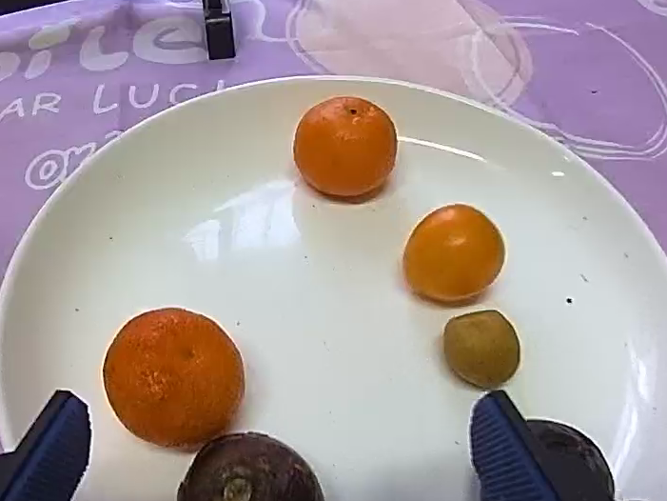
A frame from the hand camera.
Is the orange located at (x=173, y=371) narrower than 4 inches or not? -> Yes.
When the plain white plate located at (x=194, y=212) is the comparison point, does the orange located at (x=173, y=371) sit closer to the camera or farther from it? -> Closer.
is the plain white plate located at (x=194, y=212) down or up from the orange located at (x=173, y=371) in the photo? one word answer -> Up.
